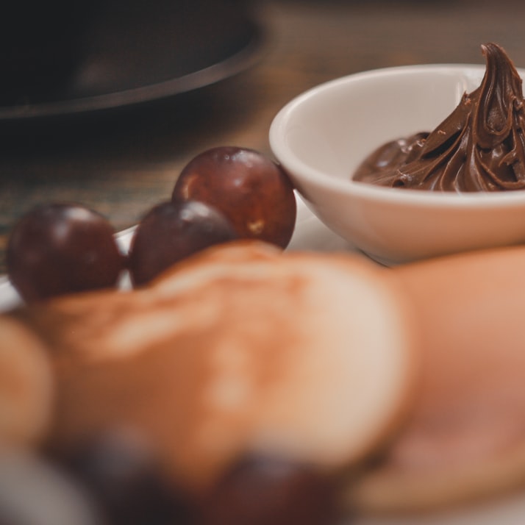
Question: Could you figure out which of the dark purple grape at 243,192 and the pancake at 235,359 is farther away?
Answer: The dark purple grape

Question: What is the longest dimension of the dark purple grape at 243,192? In m, please.
Answer: 0.03 m

Question: how far away is the pancake at 235,359 from the dark purple grape at 243,192
In m, please.
Answer: 0.07 m

